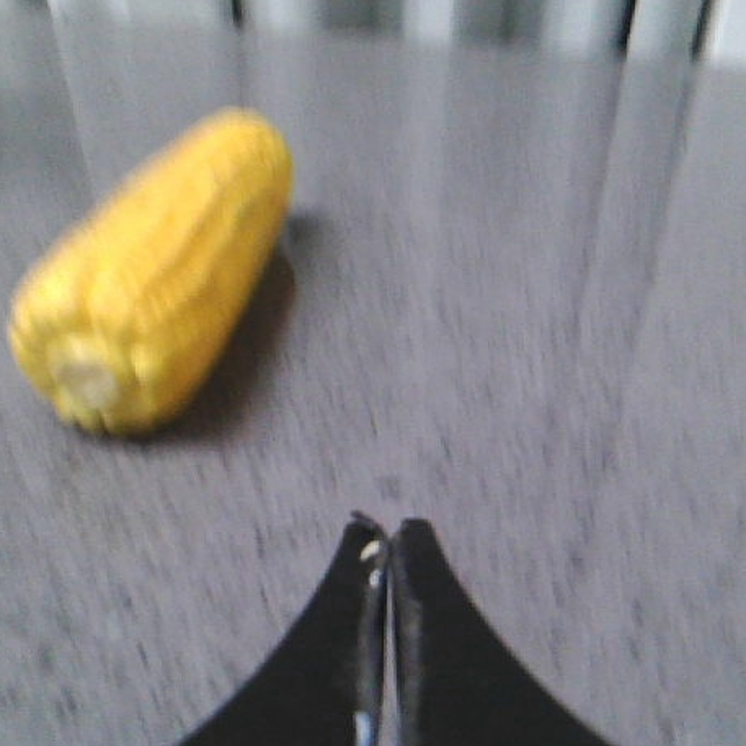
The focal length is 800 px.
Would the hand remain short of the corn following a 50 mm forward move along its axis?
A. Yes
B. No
A

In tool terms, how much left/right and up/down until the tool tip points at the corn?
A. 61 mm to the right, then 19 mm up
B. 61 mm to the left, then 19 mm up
B

